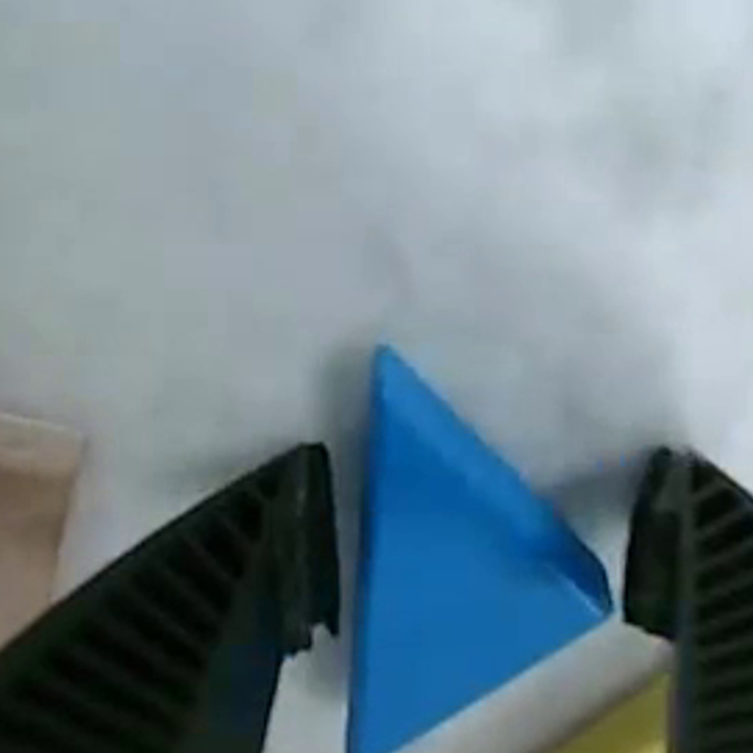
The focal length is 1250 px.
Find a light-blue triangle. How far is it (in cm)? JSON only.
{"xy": [440, 598], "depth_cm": 12.0}
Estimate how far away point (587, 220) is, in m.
0.108
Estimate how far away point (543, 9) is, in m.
0.100
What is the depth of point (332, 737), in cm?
13.4
